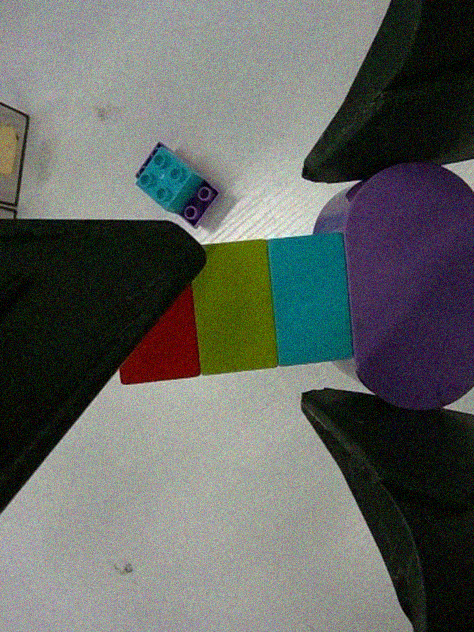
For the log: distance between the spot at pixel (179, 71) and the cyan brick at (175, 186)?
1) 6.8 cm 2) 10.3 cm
2

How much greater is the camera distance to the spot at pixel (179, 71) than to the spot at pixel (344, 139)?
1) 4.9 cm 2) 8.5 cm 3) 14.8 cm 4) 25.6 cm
4

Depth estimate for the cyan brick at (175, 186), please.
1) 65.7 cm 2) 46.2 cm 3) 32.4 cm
3

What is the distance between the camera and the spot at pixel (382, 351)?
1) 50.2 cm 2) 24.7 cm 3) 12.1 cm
3

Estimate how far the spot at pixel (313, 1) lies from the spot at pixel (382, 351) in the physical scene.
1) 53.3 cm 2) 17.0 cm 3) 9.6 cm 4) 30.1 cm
4

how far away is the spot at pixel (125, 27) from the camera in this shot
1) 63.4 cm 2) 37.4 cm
2

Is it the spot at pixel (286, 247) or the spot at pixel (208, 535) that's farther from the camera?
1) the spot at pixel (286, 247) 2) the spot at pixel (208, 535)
2

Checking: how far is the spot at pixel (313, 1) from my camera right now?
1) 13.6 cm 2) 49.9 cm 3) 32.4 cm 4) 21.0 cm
3

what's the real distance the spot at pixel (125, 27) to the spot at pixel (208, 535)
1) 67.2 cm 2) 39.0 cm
2

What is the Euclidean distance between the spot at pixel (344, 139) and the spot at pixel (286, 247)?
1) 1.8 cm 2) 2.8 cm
2

